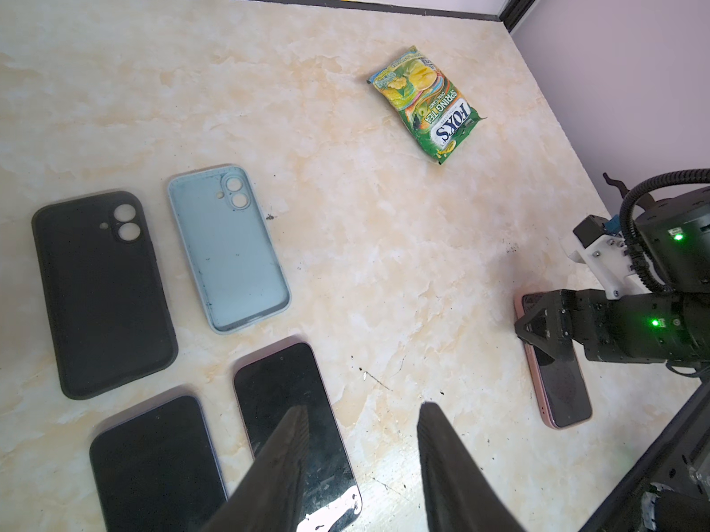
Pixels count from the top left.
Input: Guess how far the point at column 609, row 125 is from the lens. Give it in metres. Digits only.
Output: 0.536
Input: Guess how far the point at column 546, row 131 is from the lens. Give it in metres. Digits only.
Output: 0.520
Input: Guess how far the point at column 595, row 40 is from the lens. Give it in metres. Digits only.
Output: 0.519
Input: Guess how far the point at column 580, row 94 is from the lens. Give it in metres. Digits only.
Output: 0.564
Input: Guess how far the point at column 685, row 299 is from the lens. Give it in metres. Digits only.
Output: 0.230
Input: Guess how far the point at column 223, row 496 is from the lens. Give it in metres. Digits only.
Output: 0.235
